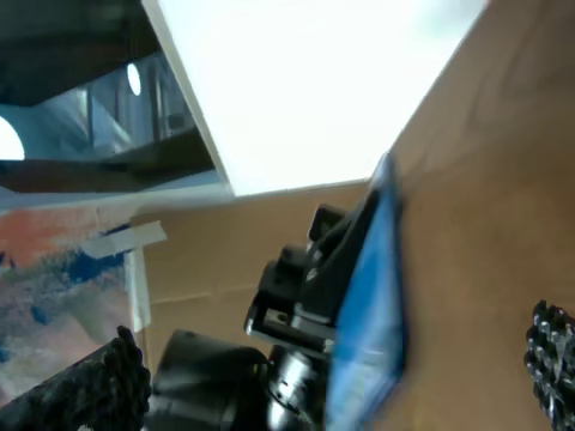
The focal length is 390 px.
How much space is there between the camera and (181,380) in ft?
0.83

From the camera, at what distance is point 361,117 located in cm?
63.5

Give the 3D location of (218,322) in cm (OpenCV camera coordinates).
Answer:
(-14.7, 23.3, 86.4)

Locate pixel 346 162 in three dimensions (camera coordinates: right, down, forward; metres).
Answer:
(0.130, -0.115, 0.832)

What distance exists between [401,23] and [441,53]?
9.2cm

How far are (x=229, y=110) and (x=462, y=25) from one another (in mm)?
324

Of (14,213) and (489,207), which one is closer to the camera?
(489,207)

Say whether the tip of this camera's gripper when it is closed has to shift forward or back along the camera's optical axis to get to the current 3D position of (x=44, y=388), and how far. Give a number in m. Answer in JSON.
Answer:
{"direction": "back", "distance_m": 0.019}

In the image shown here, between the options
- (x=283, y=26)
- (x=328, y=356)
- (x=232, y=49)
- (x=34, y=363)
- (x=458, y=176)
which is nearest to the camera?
(x=328, y=356)

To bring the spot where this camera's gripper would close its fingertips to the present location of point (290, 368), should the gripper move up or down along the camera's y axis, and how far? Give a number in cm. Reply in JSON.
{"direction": "down", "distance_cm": 5.7}

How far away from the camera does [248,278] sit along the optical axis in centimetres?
88.9

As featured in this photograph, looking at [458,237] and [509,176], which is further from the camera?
[458,237]

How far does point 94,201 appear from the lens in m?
0.89

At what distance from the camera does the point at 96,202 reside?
888mm

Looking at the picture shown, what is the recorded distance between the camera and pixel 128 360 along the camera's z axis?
96 mm

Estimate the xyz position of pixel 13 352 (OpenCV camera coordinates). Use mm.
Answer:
(-549, 277, 832)

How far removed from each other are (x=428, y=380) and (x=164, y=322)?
561mm

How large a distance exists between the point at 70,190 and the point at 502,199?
84.0 centimetres

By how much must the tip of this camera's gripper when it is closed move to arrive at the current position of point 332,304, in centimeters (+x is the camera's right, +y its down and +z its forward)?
(1.6, 1.4, 11.4)

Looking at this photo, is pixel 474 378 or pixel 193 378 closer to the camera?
pixel 193 378

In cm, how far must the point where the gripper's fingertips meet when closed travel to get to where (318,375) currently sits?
14.5

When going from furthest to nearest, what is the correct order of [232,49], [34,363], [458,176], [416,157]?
1. [34,363]
2. [416,157]
3. [458,176]
4. [232,49]

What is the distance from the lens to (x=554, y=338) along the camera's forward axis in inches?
3.08

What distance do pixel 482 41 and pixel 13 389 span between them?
1.02m

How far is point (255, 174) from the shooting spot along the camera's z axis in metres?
0.84

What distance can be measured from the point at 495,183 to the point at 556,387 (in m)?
0.41

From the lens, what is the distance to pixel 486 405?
532 millimetres
